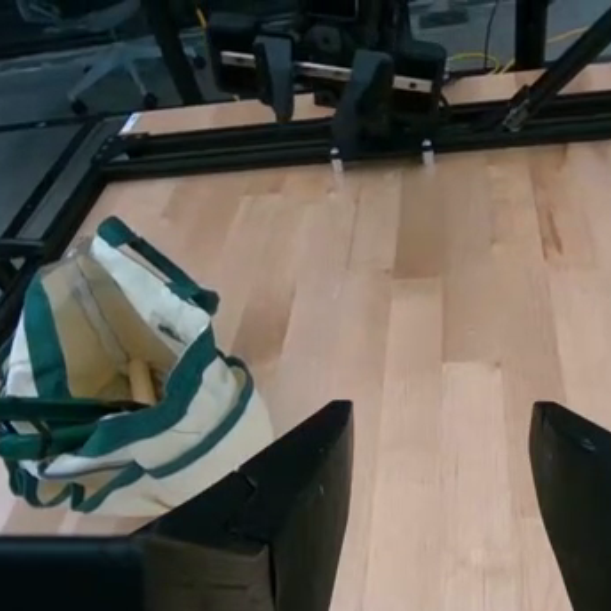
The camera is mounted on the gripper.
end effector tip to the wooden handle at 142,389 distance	0.344 m
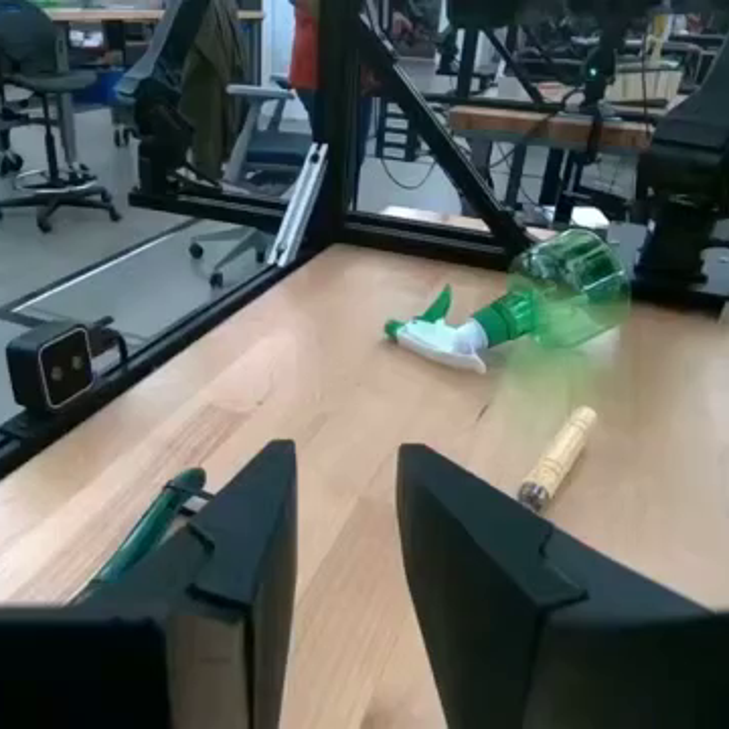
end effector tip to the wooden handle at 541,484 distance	0.288 m
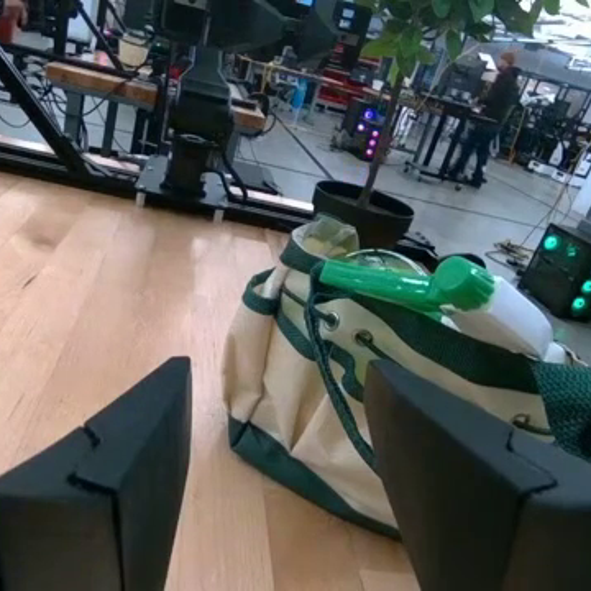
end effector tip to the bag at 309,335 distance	0.166 m
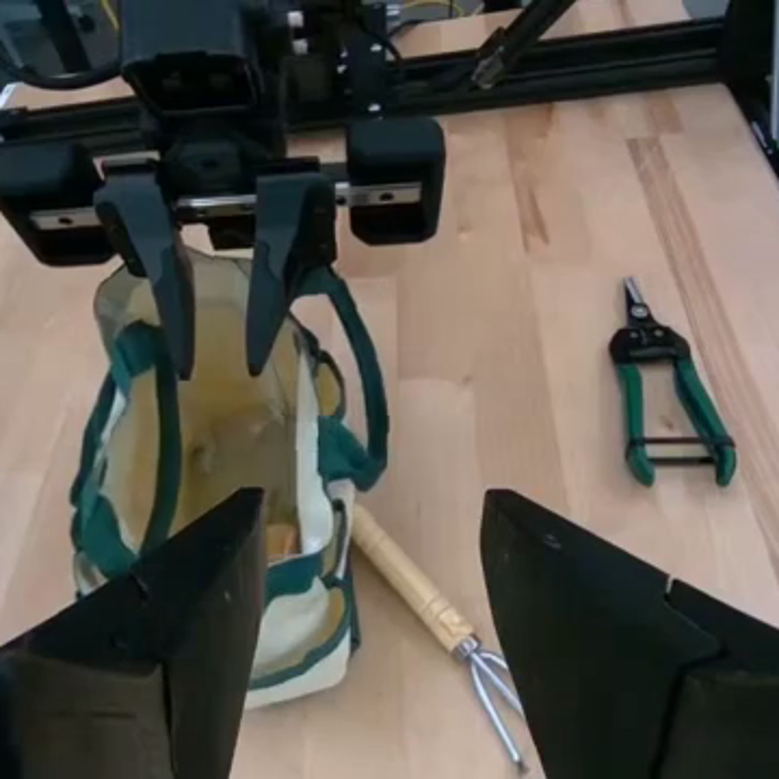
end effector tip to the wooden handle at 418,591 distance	0.280 m
